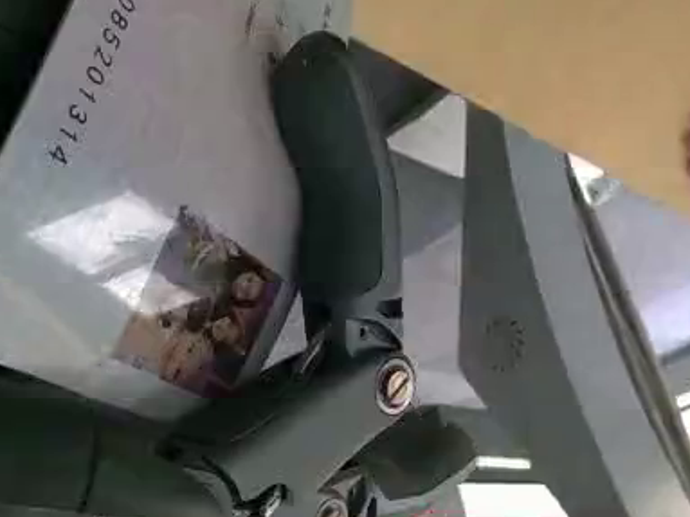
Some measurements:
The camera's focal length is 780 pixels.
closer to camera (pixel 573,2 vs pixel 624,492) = Pixel 573,2.
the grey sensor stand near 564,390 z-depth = 1228 mm.
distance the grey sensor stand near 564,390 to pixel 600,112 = 928 mm.
